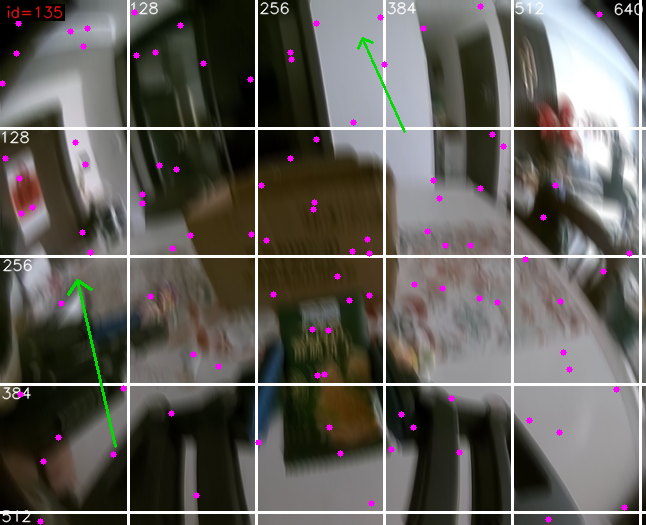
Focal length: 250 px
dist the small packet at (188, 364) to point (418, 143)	148.8 centimeters
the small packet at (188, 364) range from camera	24.9 centimeters
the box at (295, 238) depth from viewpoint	24.9 centimeters
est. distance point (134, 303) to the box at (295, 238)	39.3 centimeters
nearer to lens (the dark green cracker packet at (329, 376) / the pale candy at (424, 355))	The dark green cracker packet
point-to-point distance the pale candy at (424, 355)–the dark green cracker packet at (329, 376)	14.9 centimeters
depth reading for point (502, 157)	189.7 centimeters
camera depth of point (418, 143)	122.4 centimeters
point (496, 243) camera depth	37.4 centimeters
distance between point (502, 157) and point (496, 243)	246.4 centimeters
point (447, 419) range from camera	6.1 centimeters
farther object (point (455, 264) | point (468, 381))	Point (455, 264)
